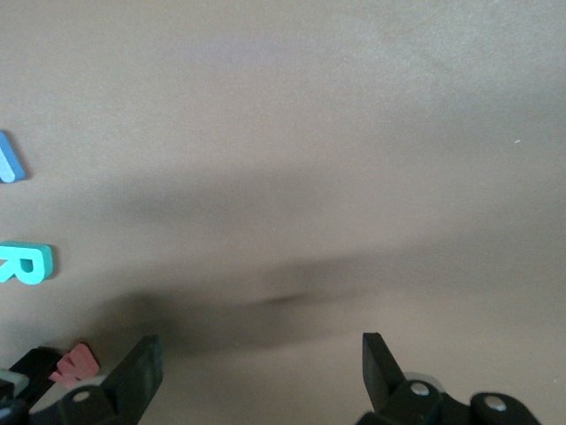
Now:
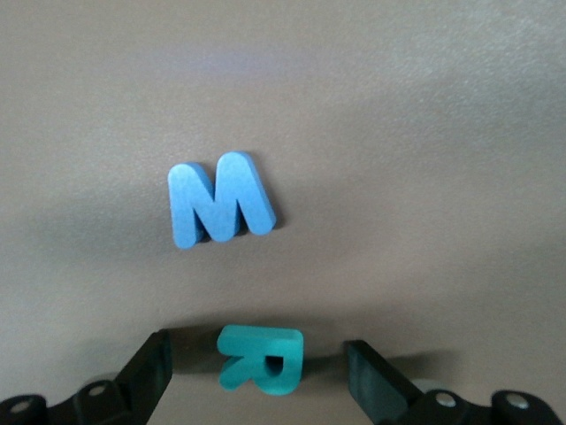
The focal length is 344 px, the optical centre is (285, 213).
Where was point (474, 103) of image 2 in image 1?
[129, 109]
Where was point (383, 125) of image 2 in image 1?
[80, 119]
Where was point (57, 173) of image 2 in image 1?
out of view
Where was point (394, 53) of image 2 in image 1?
[81, 76]
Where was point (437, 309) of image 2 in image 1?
[125, 233]
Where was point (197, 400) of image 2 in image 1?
out of view
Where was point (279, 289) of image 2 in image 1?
[31, 218]
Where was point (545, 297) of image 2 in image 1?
[182, 227]
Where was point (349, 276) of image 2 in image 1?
[72, 211]
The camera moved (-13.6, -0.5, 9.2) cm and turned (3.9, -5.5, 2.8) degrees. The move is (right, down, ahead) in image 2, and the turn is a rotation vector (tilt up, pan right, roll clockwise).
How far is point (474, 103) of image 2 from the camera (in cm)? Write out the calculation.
Same point in image 1: (129, 109)
Lens distortion: small
Without the rotation = (129, 109) rotated by (-3.9, 5.5, -2.8) degrees = (165, 144)
Disparity in x = 165 - 474 = -309 px
Pixels from centre = 165 - 285 = -120 px
Depth = (focal length * move right - pixels from centre * move ahead) / disparity = (344 * (-13.6) - (-120) * 9.2) / (-309) = (-4678.4 - (-1104)) / (-309) = -3574.4 / (-309) = 11.6 cm
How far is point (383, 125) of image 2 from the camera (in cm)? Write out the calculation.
Same point in image 1: (80, 119)
Lens distortion: small
Without the rotation = (80, 119) rotated by (-3.9, 5.5, -2.8) degrees = (122, 156)
Disparity in x = 122 - 383 = -261 px
Pixels from centre = 122 - 285 = -163 px
Depth = (focal length * move right - pixels from centre * move ahead) / disparity = (344 * (-13.6) - (-163) * 9.2) / (-261) = (-4678.4 - (-1499.6)) / (-261) = -3178.8 / (-261) = 12.2 cm
